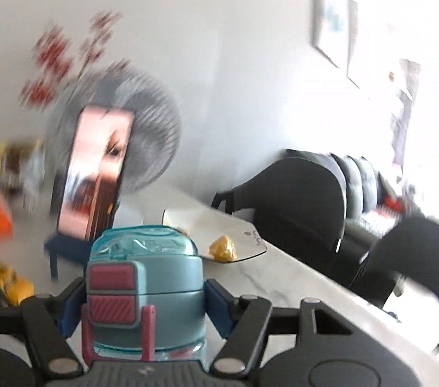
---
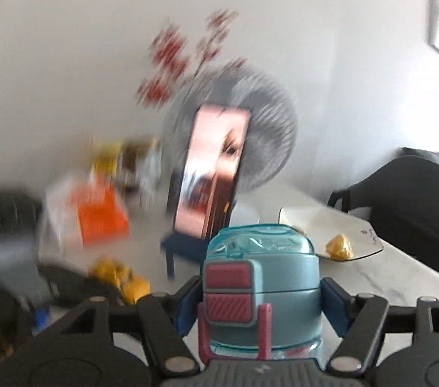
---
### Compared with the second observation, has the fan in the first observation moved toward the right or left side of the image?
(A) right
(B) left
B

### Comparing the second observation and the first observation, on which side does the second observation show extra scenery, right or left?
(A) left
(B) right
A

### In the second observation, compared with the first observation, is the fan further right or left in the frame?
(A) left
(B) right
B

